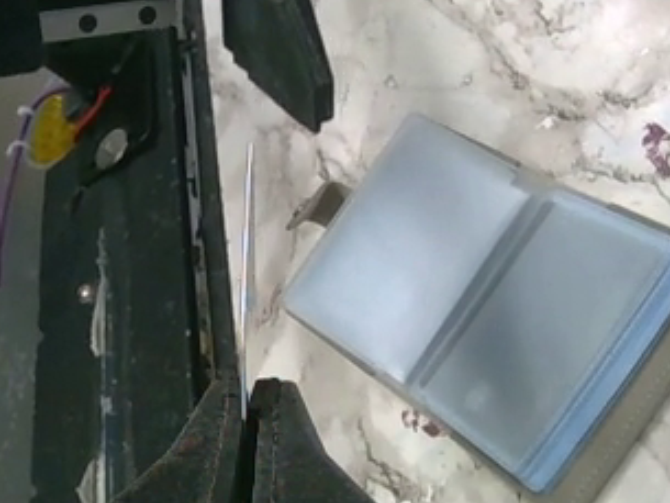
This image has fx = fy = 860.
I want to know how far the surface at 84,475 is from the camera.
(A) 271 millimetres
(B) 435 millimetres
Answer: (B) 435 millimetres
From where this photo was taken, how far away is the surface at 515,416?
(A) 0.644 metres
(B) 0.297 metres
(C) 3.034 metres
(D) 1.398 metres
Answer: (B) 0.297 metres
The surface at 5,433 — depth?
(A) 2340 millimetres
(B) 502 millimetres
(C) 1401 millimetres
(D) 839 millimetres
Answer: (B) 502 millimetres
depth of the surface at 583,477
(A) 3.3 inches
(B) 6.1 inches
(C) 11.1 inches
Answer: (C) 11.1 inches
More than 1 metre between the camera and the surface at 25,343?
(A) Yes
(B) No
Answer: (B) No
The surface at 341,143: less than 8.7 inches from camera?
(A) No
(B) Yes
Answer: (A) No
